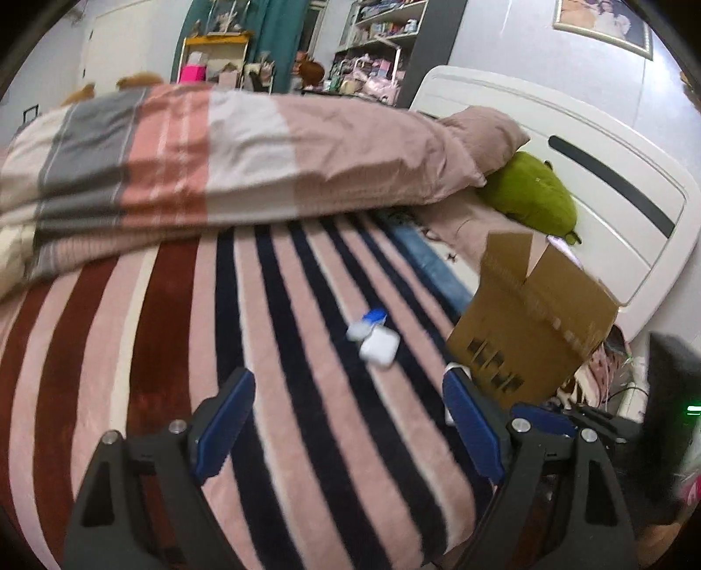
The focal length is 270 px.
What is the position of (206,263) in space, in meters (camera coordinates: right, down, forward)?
(-0.221, -0.050, 0.373)

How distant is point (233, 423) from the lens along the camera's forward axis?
82 mm

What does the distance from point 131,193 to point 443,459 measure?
0.572m

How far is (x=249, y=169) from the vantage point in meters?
0.406

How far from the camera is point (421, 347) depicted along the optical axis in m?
0.352

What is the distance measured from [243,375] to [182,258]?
0.359 m

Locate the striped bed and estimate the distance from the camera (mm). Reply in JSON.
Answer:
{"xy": [175, 351], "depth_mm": 252}

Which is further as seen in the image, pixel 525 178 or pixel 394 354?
pixel 525 178

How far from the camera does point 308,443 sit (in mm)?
224

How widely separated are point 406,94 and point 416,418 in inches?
62.48

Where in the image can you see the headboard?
(614, 184)

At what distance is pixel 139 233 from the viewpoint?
0.339m

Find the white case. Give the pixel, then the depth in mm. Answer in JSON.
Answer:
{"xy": [379, 347], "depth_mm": 316}

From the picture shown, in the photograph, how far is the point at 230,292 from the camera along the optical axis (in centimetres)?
34.3

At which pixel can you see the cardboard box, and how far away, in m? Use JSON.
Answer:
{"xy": [530, 325], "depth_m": 0.222}

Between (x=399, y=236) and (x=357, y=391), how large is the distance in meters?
0.395

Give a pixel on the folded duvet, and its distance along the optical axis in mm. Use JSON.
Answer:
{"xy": [246, 154], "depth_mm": 403}

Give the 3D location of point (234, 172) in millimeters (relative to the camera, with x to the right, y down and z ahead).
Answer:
(-197, -213, 397)

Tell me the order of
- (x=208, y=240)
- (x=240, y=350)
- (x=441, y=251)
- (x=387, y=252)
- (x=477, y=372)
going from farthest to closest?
(x=441, y=251), (x=387, y=252), (x=208, y=240), (x=477, y=372), (x=240, y=350)

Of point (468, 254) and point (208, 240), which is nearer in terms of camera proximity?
point (208, 240)

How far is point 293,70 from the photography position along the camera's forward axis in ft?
6.209

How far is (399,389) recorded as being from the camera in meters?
0.295
